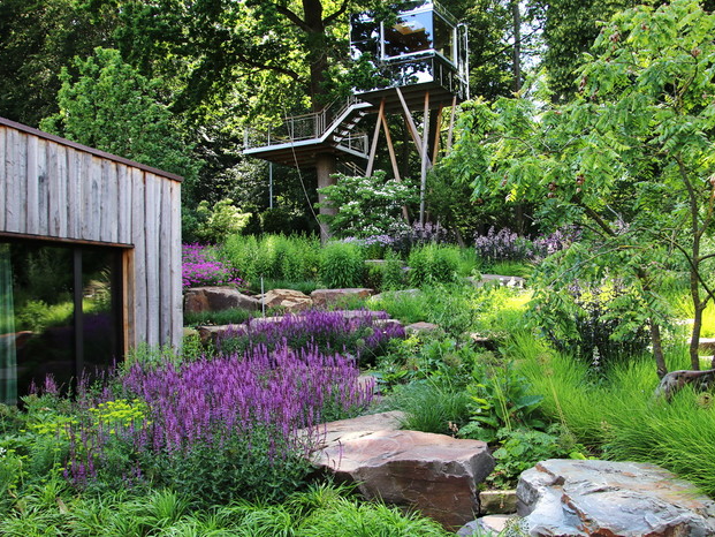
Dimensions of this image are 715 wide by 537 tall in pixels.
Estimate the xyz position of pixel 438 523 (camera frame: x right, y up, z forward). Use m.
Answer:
(0.40, -1.27, 3.01)

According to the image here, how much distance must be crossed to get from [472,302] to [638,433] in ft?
10.8

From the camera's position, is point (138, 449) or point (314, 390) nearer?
point (138, 449)

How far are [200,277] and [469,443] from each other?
9465 millimetres

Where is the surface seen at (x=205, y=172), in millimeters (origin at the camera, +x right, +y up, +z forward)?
(-7640, 4833, 30475)

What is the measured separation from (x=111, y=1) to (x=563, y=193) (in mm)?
17689

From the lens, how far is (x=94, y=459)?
11.1 ft

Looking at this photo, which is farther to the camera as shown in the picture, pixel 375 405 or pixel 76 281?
pixel 76 281

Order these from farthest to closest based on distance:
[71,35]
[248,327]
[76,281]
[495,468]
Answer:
[71,35]
[248,327]
[76,281]
[495,468]

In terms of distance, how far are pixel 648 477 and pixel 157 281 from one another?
511 centimetres

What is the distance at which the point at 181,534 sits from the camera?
277 centimetres

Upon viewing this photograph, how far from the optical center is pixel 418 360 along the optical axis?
5194 mm

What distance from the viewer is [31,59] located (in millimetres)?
23849

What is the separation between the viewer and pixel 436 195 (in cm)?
1657

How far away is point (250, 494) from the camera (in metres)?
3.14

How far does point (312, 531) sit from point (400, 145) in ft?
94.7

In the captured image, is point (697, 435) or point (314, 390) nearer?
point (697, 435)

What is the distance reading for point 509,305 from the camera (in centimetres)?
807

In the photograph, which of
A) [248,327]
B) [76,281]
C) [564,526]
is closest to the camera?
[564,526]

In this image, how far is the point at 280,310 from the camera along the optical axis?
9.80m

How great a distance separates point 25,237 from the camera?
16.6 feet

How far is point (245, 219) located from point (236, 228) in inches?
64.1

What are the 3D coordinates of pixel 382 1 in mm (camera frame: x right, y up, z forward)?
(775, 8154, 18529)
